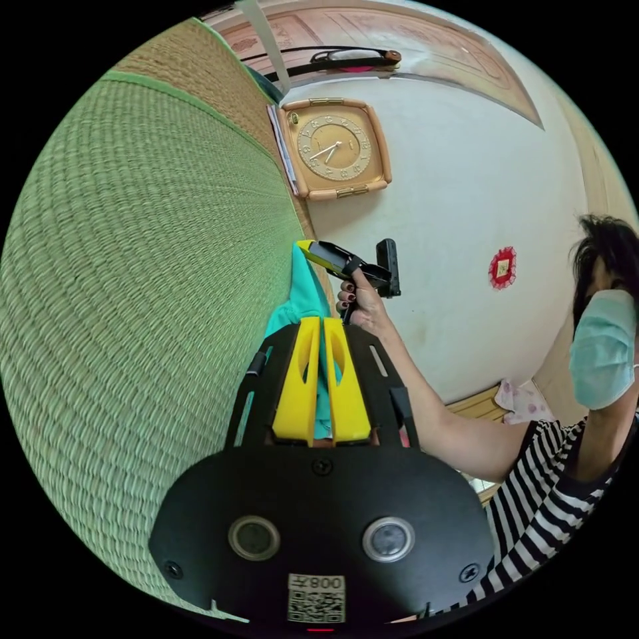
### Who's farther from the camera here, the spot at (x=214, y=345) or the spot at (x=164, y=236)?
When the spot at (x=214, y=345) and the spot at (x=164, y=236) are compared by camera distance, the farther is the spot at (x=214, y=345).

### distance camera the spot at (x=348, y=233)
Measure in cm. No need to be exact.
Measured from the camera, the spot at (x=348, y=233) is 79 cm away.

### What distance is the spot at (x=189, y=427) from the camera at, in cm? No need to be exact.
The range from the camera to the spot at (x=189, y=427) is 8 cm.

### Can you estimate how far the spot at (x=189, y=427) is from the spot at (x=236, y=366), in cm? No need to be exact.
The straight-line distance between the spot at (x=236, y=366) and the spot at (x=189, y=427) is 7 cm.

